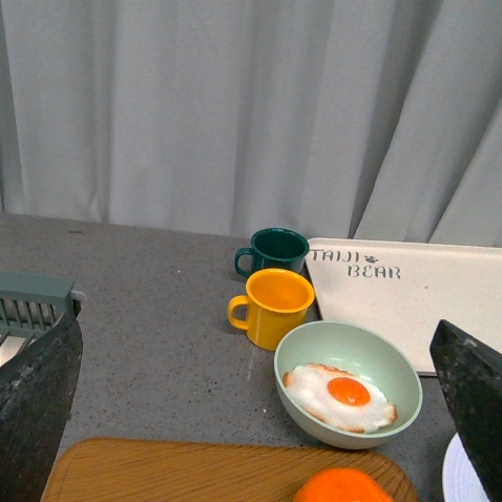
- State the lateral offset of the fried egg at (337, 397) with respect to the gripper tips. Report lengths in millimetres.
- right 107 millimetres
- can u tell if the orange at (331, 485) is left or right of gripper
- right
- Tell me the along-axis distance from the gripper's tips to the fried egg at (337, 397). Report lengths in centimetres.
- 19.8 centimetres
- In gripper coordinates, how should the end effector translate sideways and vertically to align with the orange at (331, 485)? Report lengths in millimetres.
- right 71 millimetres and down 217 millimetres
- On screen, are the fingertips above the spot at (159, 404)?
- yes
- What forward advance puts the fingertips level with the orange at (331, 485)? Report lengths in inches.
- 3.6 inches
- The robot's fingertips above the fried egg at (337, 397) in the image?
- yes
